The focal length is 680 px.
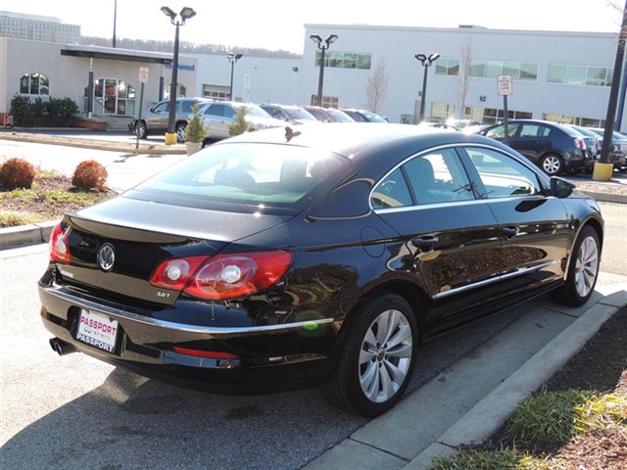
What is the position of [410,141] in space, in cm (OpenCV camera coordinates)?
(64, -62, 446)

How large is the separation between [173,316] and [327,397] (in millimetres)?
1008

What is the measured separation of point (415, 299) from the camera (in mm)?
4176

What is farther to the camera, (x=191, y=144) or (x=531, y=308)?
(x=191, y=144)

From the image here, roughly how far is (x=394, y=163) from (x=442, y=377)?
4.96 feet

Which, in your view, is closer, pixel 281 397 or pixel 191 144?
pixel 281 397

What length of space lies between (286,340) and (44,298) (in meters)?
1.50

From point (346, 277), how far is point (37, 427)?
1856 millimetres

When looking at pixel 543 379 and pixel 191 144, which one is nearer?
pixel 543 379

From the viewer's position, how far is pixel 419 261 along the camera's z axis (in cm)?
406

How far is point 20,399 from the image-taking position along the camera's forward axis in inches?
157

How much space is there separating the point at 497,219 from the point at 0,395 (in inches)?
135

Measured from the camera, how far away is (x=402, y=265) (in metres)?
3.91

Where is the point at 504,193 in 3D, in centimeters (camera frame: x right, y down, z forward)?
(145, -32, 516)

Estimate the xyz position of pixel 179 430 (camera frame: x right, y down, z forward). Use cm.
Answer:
(-73, 107, 370)

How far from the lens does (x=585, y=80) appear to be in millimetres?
48062

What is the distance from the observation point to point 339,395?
3.68 metres

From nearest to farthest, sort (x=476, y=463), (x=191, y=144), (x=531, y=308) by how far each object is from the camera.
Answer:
(x=476, y=463), (x=531, y=308), (x=191, y=144)

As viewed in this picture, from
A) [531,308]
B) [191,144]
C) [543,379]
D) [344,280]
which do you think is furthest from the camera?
[191,144]

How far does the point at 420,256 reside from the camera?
4.07 metres

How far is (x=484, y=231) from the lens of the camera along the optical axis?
466 centimetres

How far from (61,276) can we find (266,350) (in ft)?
4.44

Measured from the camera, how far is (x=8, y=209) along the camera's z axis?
28.4 feet
